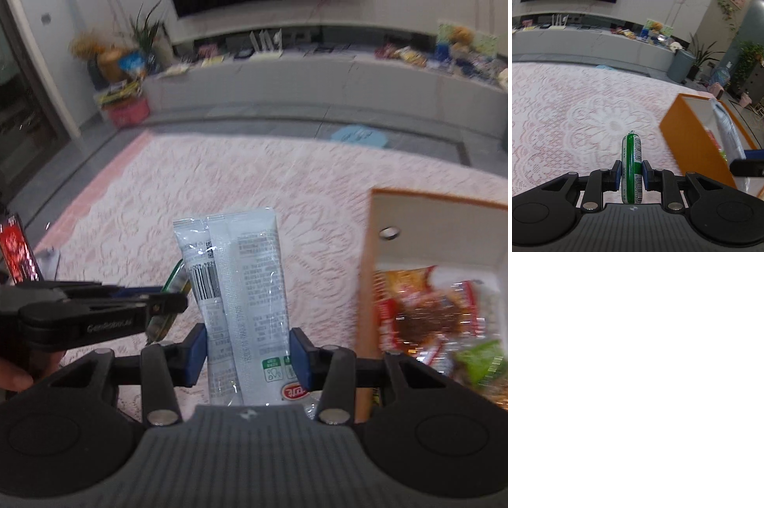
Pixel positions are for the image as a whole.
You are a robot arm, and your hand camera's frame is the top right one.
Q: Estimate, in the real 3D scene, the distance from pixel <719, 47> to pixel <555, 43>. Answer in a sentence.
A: I'd say 2.30 metres.
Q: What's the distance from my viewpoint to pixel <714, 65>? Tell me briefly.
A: About 2.07 metres.
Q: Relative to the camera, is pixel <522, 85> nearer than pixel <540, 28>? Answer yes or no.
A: yes
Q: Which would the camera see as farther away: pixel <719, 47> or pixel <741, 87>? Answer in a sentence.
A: Pixel <741, 87> is further.
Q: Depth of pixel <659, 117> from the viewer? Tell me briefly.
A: 0.42 metres, roughly.
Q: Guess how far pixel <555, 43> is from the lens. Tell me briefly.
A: 1.20 metres or so.
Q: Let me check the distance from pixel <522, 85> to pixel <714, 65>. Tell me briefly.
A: roughly 2.57 metres
